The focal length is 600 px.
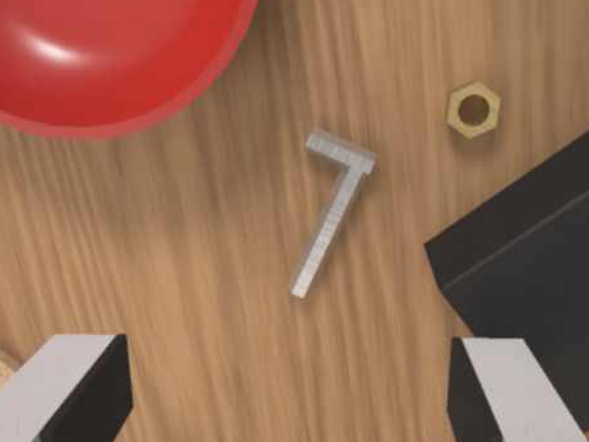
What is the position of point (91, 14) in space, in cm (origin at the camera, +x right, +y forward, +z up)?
(-5.1, 15.8, 5.2)

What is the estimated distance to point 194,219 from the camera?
0.583ft

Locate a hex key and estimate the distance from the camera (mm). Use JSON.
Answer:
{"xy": [334, 206], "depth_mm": 166}

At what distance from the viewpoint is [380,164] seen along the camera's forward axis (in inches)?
6.62

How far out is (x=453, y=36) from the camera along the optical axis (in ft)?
0.51

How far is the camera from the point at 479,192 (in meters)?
0.17

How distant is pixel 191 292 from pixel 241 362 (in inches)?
1.10

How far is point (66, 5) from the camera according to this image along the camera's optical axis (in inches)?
6.23

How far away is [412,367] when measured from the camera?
0.614 feet

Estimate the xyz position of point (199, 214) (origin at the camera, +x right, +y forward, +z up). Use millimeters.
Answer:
(-27, 177, 2)

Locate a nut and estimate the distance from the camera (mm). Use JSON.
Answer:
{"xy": [487, 114], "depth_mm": 156}

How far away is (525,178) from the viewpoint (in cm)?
16.1

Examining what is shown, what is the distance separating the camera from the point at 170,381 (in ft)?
0.64
